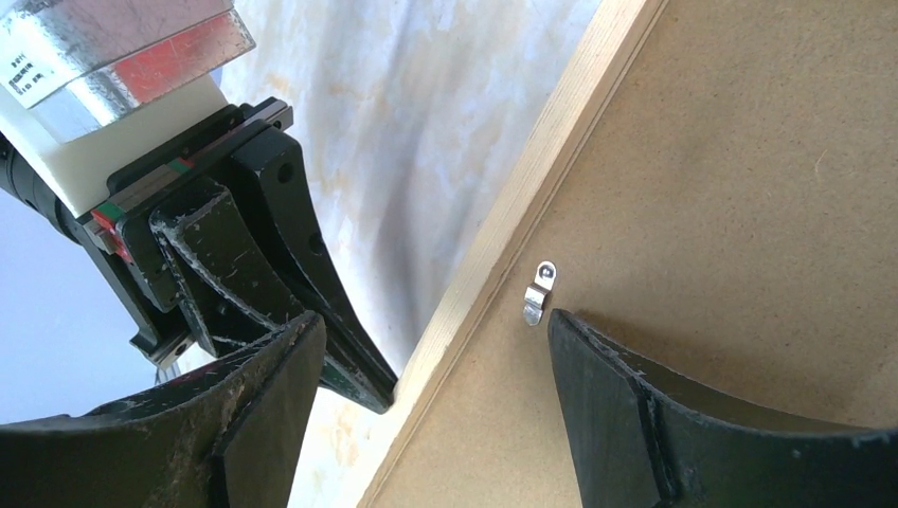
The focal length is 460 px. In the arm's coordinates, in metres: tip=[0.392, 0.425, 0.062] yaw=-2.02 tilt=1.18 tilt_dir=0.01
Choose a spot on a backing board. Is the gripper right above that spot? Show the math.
Backing board: pixel (762, 191)
Spot straight below the gripper: (507, 318)
Offset right in the picture ≈ 0.083 m
Offset up in the picture ≈ 0.035 m
Picture right, in the arm's axes = (cos(yaw), sin(yaw)) = (cos(-2.02), sin(-2.02)) = (-0.434, -0.901)
Picture up, in the arm's axes = (-sin(yaw), cos(yaw)) = (0.901, -0.434)
Move = offset right × picture right + offset up × picture up = 0.083 × (-0.434, -0.901) + 0.035 × (0.901, -0.434) = (-0.004, -0.090) m
Goal = tip + move = (0.392, 0.425) + (-0.004, -0.090) = (0.388, 0.335) m
Length of the move = √((-0.004)² + (-0.090)²) = 0.090 m
Lined up (within 0.02 m)? 0.090 ≥ 0.02, so no
